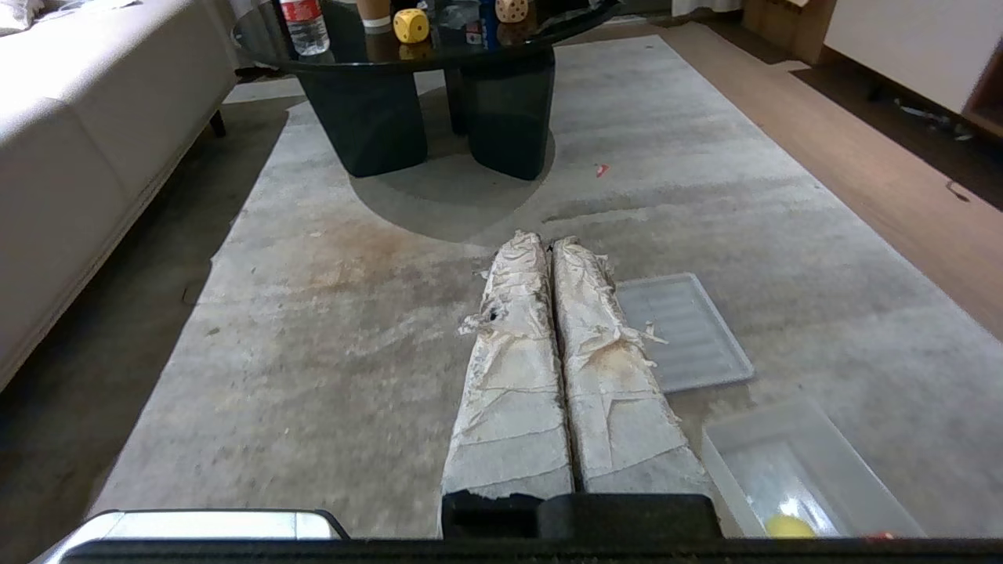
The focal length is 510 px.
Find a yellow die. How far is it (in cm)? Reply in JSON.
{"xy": [409, 34], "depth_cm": 96.0}
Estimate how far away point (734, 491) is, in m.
0.688
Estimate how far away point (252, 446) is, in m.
0.844
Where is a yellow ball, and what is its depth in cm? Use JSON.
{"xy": [785, 527], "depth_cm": 62.9}
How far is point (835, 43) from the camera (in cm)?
165.1
